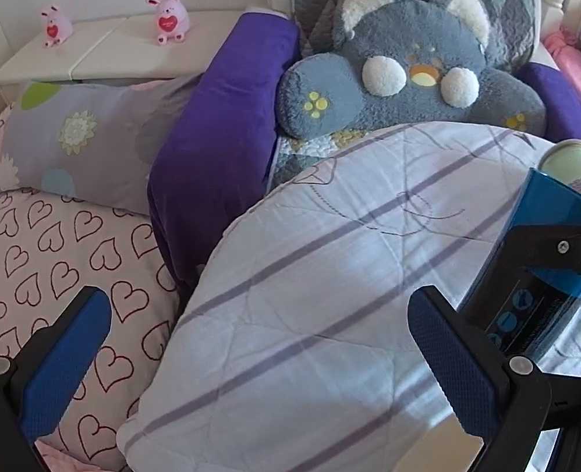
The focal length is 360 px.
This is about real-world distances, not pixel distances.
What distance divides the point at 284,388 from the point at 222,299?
7.8 centimetres

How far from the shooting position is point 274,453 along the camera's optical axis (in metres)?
0.191

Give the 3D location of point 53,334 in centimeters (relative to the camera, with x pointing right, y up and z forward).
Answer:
(-6.1, -2.9, 7.8)

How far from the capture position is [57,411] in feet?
0.228

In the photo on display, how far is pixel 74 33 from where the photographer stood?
1.031 metres

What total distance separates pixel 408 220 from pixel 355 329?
0.336 ft

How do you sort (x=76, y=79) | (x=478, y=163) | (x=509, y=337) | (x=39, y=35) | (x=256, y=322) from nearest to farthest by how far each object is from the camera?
(x=509, y=337)
(x=256, y=322)
(x=478, y=163)
(x=76, y=79)
(x=39, y=35)

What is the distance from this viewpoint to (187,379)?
21.9cm

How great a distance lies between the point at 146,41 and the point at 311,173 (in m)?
0.957

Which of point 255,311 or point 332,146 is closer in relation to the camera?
point 255,311

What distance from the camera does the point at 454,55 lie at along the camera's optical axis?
674 millimetres

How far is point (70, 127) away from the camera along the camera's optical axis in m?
0.782

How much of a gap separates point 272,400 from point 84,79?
1.087 metres

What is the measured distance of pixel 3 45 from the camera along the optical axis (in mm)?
1153

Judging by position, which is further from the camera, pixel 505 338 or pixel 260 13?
pixel 260 13

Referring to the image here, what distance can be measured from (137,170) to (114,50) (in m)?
0.503

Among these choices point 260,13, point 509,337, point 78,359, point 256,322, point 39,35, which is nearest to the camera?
point 78,359

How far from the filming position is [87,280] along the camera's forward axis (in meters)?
0.714

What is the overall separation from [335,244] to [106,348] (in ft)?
1.935

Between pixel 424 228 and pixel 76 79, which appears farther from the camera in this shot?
pixel 76 79

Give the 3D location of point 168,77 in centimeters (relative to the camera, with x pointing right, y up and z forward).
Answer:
(-32.4, 42.1, 85.2)

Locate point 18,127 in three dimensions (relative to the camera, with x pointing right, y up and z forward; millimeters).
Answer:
(-801, 297, 802)

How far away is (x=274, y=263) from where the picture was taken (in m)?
0.264
